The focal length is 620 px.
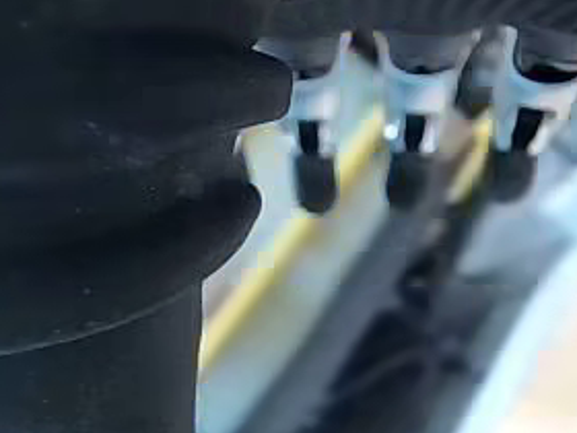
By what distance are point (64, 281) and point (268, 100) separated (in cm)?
2.6

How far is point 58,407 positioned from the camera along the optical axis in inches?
2.56

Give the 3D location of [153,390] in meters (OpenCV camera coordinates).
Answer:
(-0.015, 0.020, 0.070)

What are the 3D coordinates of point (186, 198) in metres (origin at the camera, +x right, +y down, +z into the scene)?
(-0.010, -0.002, 0.063)

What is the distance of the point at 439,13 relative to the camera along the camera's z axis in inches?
3.58

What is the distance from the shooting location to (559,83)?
0.350 feet

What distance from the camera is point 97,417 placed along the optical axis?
0.222 feet

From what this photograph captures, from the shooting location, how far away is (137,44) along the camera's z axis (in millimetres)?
53

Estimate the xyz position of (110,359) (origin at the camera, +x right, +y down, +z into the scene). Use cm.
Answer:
(-1.9, 1.5, 6.6)

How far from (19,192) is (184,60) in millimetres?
18

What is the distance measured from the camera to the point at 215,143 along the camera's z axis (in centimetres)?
6.2

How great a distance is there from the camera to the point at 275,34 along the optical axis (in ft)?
0.353

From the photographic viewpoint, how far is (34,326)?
0.056 metres

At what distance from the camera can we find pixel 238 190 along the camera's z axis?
6.8cm
